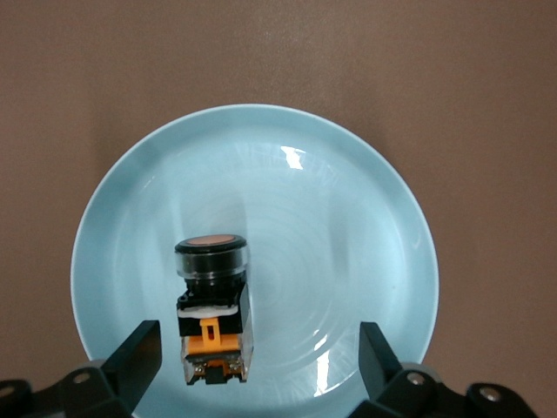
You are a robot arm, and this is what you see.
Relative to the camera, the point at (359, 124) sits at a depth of 0.180 meters.
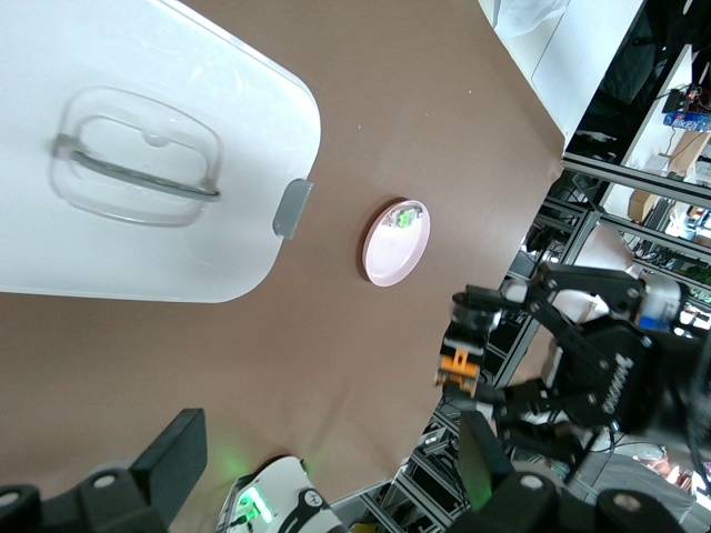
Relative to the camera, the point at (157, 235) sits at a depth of 0.365 meters.
